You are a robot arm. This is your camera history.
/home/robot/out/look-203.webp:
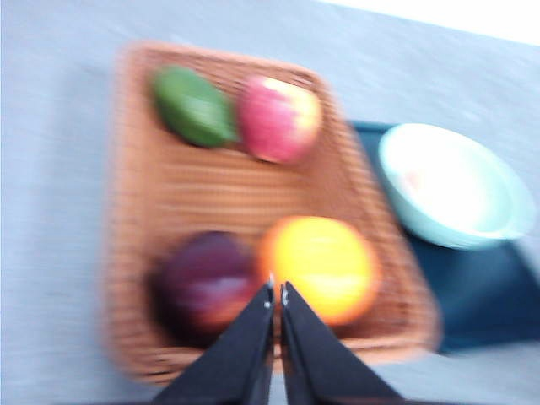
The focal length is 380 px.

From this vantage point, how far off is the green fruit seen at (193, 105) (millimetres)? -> 328 millimetres from the camera.
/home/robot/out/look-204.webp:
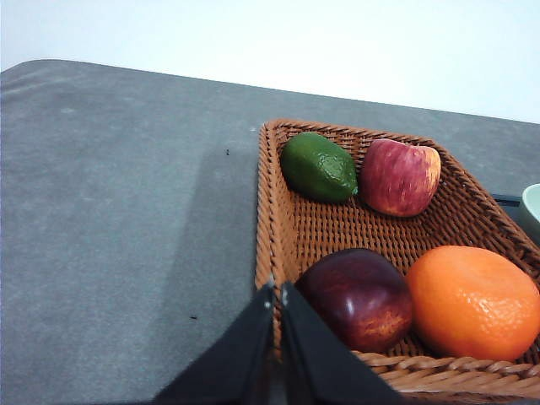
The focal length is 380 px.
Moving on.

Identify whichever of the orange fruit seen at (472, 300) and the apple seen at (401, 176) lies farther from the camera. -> Looks like the apple.
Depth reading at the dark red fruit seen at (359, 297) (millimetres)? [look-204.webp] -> Looks like 200 millimetres.
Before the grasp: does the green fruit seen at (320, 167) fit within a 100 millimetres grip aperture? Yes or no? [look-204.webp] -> Yes
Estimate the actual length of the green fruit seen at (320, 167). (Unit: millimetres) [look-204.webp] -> Approximately 84 millimetres.
